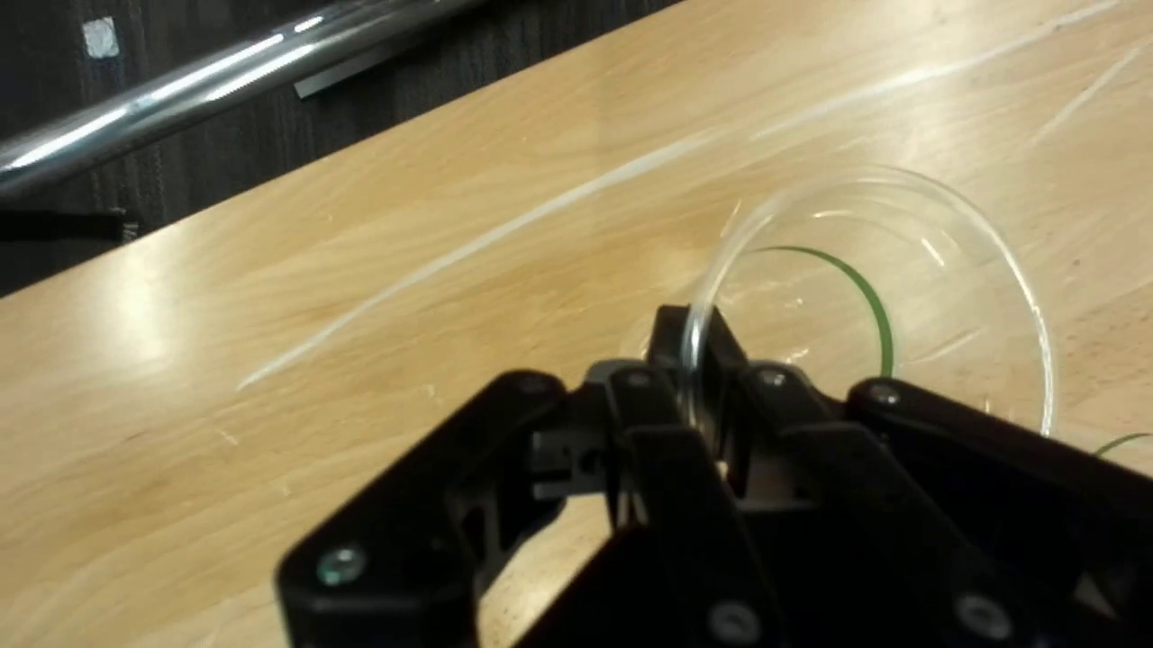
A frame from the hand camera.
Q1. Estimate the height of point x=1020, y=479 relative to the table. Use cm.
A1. 20 centimeters

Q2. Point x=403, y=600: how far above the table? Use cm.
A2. 22 centimeters

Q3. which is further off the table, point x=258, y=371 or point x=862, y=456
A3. point x=862, y=456

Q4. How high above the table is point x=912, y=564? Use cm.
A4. 22 centimeters

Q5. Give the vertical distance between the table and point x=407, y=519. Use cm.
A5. 20 centimeters

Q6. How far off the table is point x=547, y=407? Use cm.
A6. 17 centimeters

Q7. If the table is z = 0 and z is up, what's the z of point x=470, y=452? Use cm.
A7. 19 centimeters

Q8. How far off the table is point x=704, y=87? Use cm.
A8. 0 centimeters

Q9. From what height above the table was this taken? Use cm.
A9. 29 centimeters

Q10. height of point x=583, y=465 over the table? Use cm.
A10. 17 centimeters

